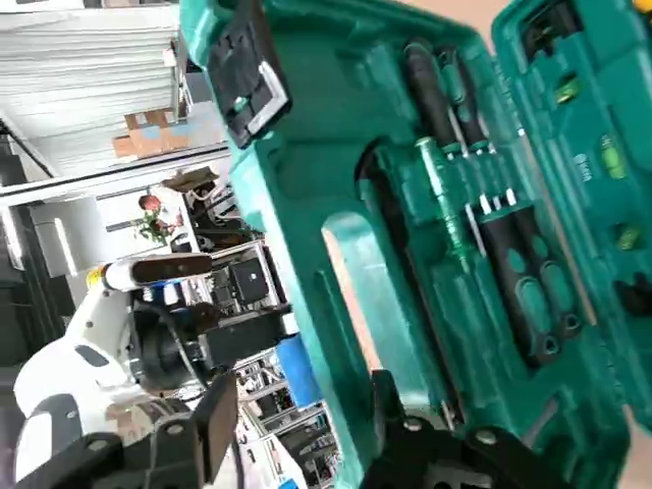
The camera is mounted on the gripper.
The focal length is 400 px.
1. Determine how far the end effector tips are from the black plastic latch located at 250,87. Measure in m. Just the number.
0.117
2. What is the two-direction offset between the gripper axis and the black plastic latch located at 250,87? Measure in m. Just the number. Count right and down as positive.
[-0.021, -0.115]
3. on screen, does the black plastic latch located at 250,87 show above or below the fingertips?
above
